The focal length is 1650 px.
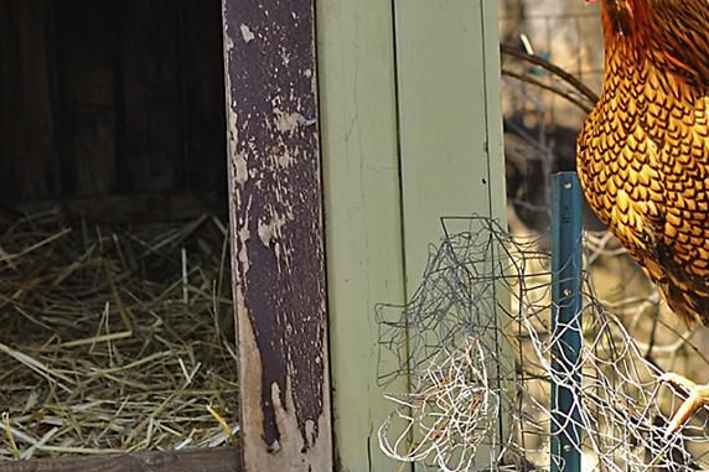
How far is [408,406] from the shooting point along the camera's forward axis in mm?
3712

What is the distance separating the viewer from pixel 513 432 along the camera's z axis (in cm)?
369

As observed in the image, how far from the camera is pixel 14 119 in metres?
5.79

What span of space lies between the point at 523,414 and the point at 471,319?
0.77ft

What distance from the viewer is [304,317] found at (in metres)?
3.66

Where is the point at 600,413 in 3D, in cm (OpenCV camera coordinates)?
(51, 37, 349)

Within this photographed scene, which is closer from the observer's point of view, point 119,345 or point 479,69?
point 479,69

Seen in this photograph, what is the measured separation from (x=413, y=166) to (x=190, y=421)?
3.07 ft

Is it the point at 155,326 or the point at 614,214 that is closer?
the point at 614,214

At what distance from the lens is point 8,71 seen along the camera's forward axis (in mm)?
5746

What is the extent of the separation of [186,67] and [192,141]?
262mm

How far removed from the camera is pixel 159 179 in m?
5.81

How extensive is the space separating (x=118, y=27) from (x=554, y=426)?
9.52 feet

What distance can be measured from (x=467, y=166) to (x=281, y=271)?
1.55ft

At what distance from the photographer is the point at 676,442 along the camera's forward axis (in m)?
3.41

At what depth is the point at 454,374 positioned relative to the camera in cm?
346

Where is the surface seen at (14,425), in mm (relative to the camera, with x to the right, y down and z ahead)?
(-866, 484, 4147)

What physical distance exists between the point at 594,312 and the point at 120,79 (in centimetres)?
267

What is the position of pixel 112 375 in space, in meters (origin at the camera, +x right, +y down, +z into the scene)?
(-0.66, 0.38, 4.48)

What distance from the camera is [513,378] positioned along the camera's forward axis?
364 centimetres

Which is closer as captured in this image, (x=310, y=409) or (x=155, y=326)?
(x=310, y=409)
